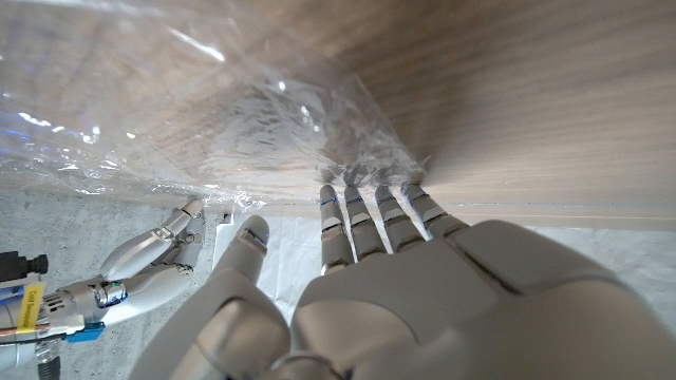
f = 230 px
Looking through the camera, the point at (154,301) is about 295 mm away.
